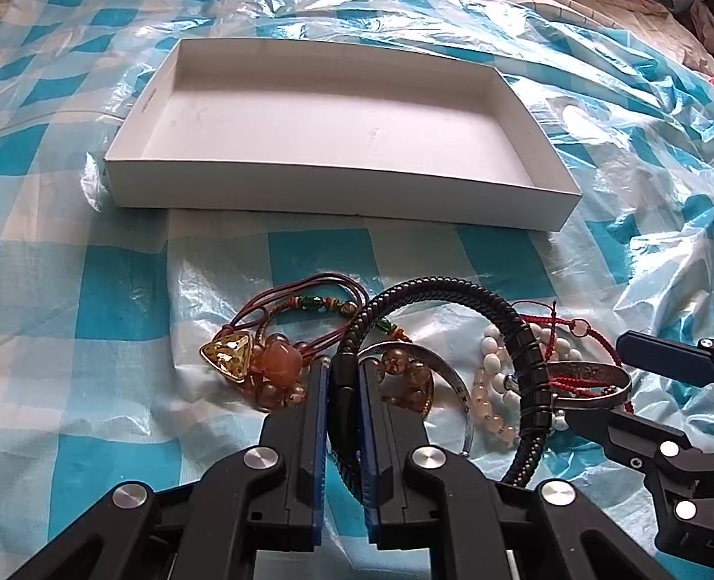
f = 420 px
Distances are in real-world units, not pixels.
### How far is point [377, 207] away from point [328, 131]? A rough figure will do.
9 cm

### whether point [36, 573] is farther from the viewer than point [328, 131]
No

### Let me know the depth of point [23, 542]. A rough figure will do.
10 cm

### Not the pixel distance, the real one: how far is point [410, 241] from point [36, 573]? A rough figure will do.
23 cm

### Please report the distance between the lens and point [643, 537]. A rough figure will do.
13 cm

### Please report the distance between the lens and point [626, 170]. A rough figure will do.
31 cm

